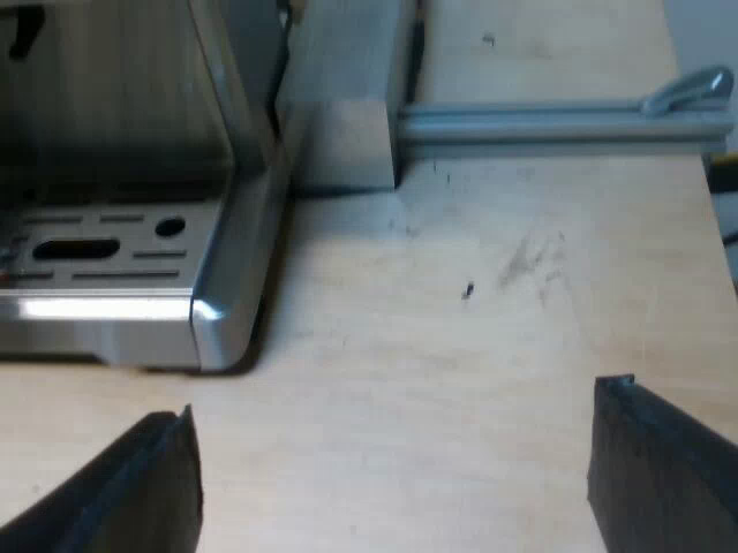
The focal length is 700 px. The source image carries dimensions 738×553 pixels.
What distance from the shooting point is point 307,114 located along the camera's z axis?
0.479m

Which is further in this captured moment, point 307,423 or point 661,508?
point 307,423

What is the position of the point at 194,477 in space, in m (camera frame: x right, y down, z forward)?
(-0.028, 0.029, 0.107)

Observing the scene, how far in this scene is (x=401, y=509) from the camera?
1.201 ft

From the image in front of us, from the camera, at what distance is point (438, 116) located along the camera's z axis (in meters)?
0.528

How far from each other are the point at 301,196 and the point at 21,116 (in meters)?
0.193

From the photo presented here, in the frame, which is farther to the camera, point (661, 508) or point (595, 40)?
point (595, 40)

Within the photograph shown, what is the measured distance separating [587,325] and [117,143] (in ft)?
1.074

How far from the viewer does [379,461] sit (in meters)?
0.385

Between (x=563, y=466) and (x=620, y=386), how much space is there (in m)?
0.287

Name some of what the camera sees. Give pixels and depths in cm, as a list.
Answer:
- rail (554, 121): 51.3 cm
- machine (219, 312): 39.9 cm
- metal block (346, 138): 49.0 cm

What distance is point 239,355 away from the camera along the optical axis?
0.417 m

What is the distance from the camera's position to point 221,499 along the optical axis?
1.251 feet

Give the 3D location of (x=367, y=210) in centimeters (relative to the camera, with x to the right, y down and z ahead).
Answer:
(-0.9, -5.8, 51.3)

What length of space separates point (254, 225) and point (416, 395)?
5.79 inches

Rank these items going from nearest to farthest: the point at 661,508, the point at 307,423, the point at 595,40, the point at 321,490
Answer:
the point at 661,508, the point at 321,490, the point at 307,423, the point at 595,40

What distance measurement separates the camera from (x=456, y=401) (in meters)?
0.403

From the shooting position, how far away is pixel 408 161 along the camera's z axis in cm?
54.2
